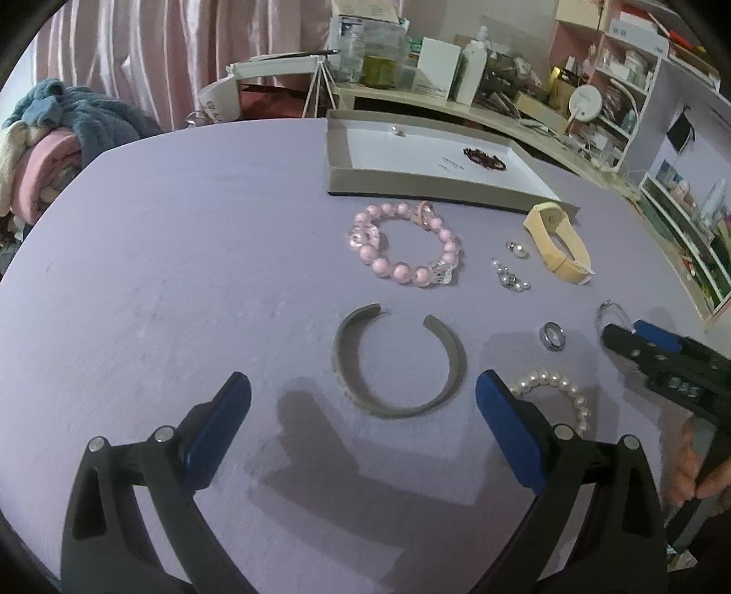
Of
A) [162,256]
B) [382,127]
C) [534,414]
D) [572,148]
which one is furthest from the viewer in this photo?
[572,148]

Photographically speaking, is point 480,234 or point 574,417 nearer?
point 574,417

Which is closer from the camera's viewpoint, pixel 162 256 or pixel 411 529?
pixel 411 529

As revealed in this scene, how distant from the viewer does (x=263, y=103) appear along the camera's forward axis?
571mm

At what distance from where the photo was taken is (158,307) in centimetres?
14.5

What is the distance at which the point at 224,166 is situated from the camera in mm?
252

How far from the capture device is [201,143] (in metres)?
0.29

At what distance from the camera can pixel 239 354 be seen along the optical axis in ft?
0.45

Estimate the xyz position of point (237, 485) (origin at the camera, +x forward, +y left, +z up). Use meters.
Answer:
(0.097, 0.058, -0.085)

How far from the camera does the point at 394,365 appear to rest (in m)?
0.14

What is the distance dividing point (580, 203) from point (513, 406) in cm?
43.5

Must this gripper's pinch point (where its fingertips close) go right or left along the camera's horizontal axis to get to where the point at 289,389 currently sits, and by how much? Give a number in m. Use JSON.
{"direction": "left", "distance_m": 0.037}

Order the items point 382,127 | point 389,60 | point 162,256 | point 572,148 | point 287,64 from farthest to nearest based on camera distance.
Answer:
point 572,148, point 389,60, point 287,64, point 382,127, point 162,256

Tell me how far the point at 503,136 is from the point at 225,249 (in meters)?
0.81

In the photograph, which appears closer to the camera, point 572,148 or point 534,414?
point 534,414

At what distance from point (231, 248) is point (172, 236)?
0.06 meters

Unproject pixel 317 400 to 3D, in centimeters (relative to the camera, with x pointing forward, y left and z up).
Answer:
(12.9, 2.3, -4.9)

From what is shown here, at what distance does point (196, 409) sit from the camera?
7.5 cm

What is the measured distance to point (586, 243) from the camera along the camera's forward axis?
0.26 meters

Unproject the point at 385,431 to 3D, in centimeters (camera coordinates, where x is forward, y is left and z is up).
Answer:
(12.3, -1.0, -6.3)

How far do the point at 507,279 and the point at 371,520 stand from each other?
18.0 centimetres

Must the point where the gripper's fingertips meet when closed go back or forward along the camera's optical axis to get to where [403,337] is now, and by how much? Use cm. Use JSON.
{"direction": "forward", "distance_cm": 2.5}

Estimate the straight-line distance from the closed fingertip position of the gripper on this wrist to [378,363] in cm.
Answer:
1.6

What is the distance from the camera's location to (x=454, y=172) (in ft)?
0.95

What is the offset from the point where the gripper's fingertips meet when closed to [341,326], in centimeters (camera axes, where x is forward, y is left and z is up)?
(1.6, 1.2, 2.0)

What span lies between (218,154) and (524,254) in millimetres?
345
